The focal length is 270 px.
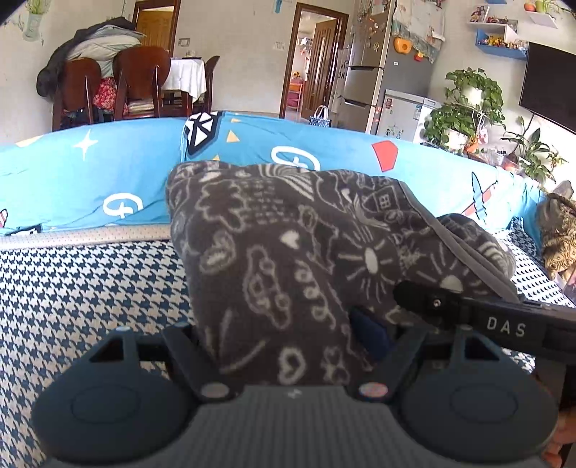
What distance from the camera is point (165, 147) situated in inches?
13.94

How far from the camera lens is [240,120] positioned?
0.387m

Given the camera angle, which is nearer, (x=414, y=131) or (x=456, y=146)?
(x=456, y=146)

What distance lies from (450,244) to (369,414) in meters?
0.146

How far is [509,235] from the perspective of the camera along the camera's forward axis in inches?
23.63

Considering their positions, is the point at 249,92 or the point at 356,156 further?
the point at 249,92

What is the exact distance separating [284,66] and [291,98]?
74.9 centimetres

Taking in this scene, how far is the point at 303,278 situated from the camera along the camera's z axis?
11.8 centimetres

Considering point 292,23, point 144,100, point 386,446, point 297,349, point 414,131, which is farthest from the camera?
point 292,23

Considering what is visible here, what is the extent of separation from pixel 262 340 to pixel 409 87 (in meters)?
2.502

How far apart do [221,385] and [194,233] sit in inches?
2.80

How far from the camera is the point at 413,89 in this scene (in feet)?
6.208

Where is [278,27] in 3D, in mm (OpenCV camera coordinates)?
(-220, -3236, 2929)

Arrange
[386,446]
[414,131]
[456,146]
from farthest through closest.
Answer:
[414,131]
[456,146]
[386,446]

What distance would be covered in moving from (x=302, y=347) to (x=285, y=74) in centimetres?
426.1

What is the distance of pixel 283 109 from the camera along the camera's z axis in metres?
3.752

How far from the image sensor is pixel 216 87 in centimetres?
325.5

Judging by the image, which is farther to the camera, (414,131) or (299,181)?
(414,131)

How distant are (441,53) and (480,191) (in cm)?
210.6

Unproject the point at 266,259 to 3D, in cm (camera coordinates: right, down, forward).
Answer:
(-1.1, 0.5, 11.2)

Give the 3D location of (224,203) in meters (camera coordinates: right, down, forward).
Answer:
(-0.033, -0.022, 0.124)

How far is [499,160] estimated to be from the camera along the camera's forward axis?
1.220m

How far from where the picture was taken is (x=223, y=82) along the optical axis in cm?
324.6
